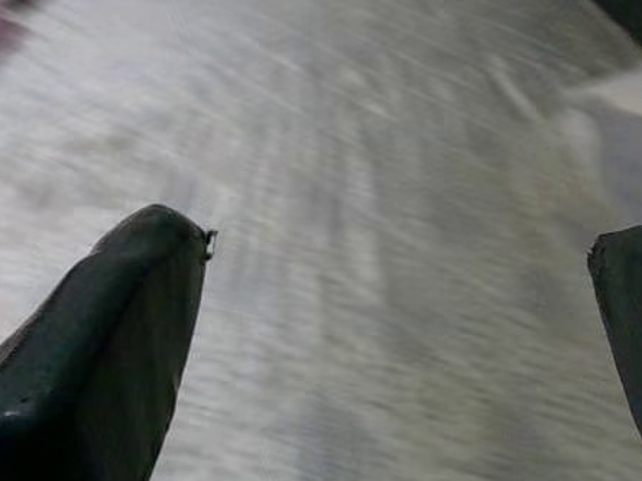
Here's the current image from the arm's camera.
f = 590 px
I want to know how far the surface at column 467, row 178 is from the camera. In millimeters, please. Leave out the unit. 727
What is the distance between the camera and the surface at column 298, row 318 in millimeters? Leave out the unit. 532
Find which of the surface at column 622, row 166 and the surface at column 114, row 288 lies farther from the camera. surface at column 622, row 166
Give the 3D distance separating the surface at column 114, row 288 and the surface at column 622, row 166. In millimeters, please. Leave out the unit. 700
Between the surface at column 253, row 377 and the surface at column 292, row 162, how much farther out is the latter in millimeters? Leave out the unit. 230
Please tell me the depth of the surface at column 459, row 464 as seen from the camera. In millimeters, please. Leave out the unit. 440
